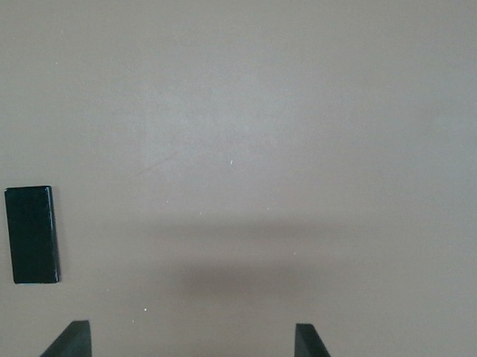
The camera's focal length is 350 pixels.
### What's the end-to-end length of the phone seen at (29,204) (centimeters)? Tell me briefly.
The estimate for the length of the phone seen at (29,204) is 15.6 cm.

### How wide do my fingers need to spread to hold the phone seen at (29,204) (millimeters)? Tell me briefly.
The phone seen at (29,204) is roughly 76 mm across.

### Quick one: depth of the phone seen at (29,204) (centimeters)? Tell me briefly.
Measured from the camera, the phone seen at (29,204) is 54.5 cm away.

